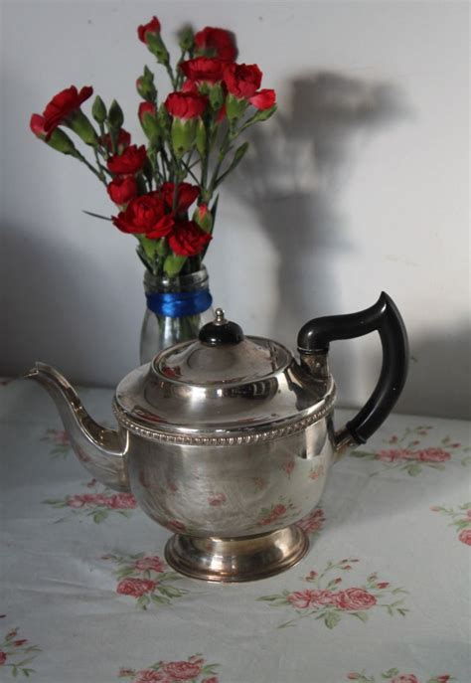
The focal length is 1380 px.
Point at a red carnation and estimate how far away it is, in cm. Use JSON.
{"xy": [145, 217], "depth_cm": 108.5}
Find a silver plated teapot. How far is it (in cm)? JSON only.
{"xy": [232, 436], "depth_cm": 94.6}
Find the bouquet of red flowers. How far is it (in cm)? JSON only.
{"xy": [169, 144], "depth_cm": 114.3}
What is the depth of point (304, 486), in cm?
98.8
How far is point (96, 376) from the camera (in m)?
1.393
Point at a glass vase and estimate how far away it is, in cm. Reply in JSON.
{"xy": [174, 310], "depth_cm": 114.6}
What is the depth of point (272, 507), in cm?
97.8
